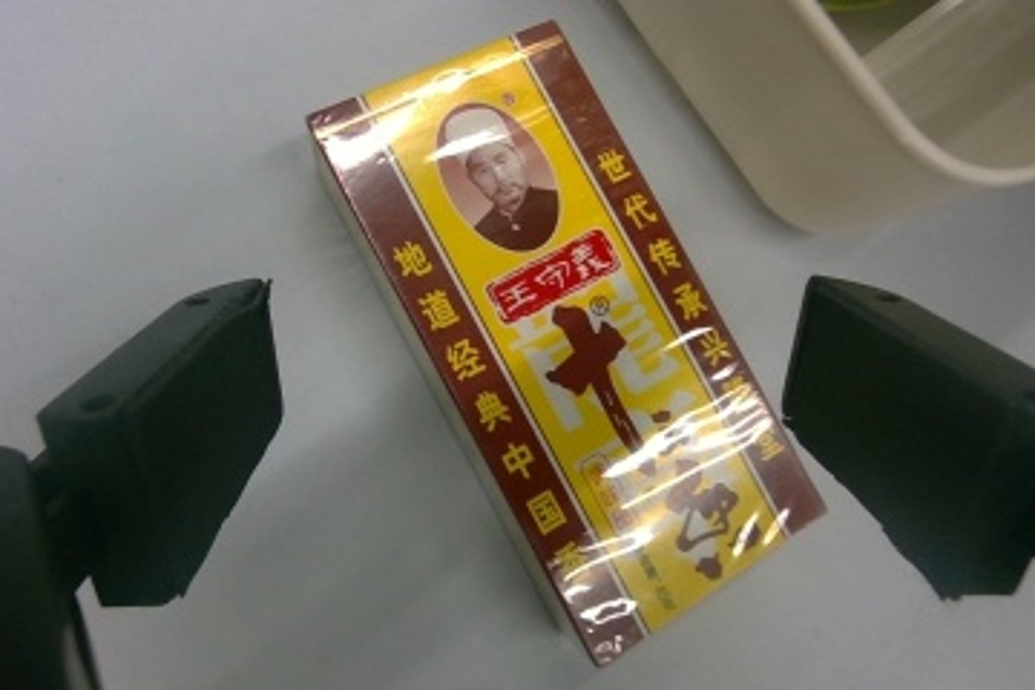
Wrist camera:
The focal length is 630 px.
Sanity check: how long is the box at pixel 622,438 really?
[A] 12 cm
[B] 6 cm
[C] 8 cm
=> A
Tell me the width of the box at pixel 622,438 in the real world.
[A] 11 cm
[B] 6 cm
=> B
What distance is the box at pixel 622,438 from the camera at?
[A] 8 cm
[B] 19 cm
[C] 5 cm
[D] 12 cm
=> D
